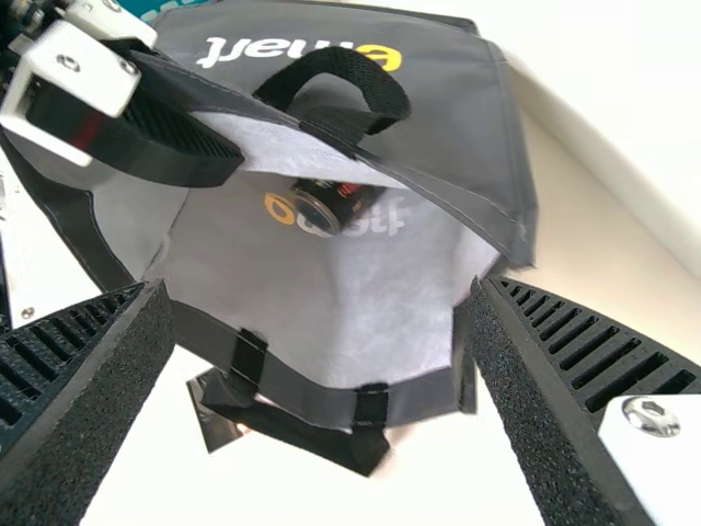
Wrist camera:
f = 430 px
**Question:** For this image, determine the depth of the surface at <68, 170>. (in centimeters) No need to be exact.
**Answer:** 21 cm

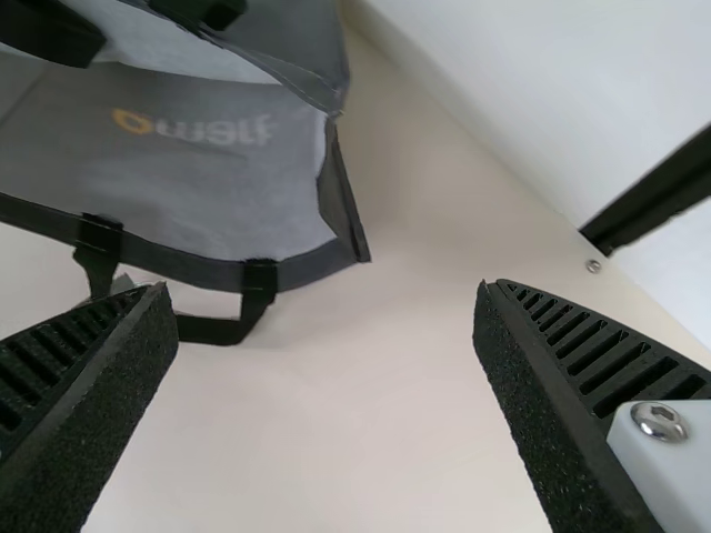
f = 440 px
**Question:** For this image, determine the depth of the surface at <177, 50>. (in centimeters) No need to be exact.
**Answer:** 26 cm

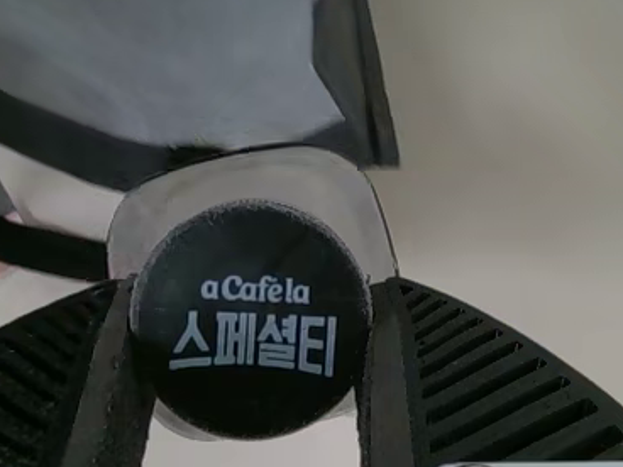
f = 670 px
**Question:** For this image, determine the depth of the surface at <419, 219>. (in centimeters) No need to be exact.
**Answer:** 37 cm

